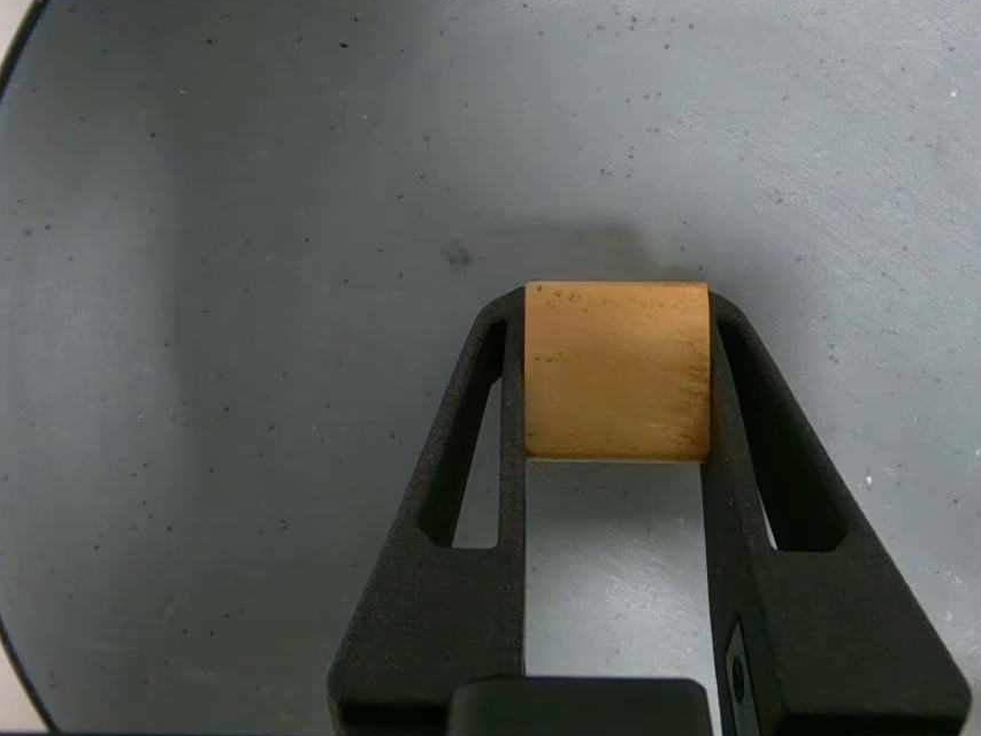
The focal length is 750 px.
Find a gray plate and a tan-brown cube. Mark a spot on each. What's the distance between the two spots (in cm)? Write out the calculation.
Gray plate: pixel (199, 275), depth ≈ 13.2 cm
Tan-brown cube: pixel (617, 369), depth ≈ 11.9 cm
Gap across the image ≈ 7.4 cm
Depth gap = 13.2 - 11.9 = 1.3 cm
Straight-line distance = sqrt(gap across the image^2 + depth gap^2) = sqrt(7.4^2 + 1.3^2) = 7.5 cm
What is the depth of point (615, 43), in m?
0.136
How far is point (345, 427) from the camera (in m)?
0.138
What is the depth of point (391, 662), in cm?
7.4
